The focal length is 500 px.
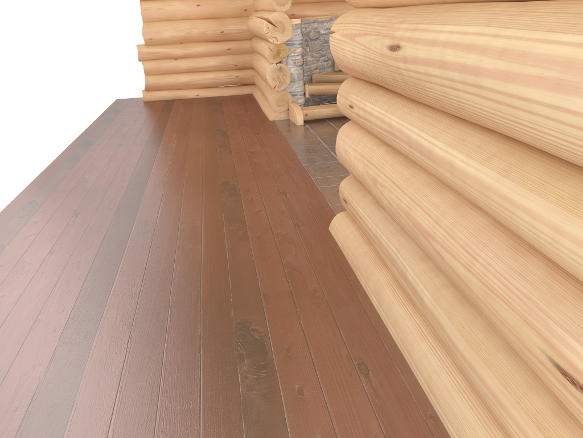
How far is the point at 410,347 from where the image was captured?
2.49 meters

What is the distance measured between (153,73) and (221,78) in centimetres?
140

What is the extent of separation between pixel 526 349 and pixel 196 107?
29.2 feet

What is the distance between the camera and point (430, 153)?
2.17 meters

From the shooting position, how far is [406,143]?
96.1 inches

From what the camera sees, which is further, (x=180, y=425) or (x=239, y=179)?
(x=239, y=179)

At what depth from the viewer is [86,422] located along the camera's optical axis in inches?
88.2

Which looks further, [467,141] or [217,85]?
[217,85]

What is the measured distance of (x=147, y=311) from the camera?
10.0 feet

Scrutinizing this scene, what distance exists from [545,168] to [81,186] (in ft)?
16.2

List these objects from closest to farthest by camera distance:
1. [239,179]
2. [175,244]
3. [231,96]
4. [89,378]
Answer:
[89,378], [175,244], [239,179], [231,96]

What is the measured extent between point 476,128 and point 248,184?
3.44 m

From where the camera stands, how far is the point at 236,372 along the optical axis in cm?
250

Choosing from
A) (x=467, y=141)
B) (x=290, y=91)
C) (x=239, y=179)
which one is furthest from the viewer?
(x=290, y=91)

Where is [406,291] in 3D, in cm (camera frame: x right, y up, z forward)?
(61, -39, 268)

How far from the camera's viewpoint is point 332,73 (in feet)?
29.1

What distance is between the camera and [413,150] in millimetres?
2374

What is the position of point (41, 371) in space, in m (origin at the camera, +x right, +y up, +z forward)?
(-1.28, -0.78, 2.58)

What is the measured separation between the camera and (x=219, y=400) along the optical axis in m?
2.33

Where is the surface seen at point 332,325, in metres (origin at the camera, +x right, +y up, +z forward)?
(0.23, -0.60, 2.82)

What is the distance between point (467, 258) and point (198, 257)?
2.26m

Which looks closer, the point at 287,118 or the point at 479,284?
the point at 479,284

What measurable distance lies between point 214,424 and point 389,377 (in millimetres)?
838
